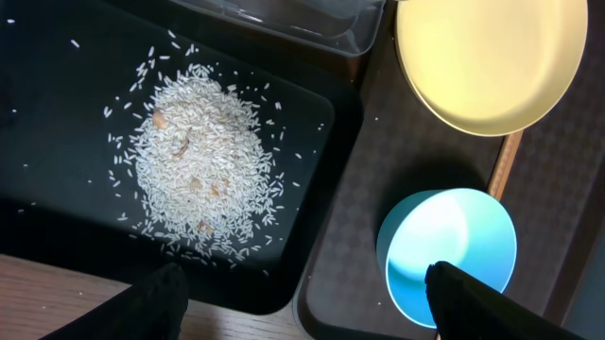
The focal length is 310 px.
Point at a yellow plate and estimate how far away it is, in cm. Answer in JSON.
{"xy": [490, 51], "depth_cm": 27.9}
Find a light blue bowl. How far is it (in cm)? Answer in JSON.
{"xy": [448, 226], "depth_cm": 29.6}
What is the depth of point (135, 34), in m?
0.224
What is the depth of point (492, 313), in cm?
6.5
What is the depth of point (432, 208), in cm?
28.9
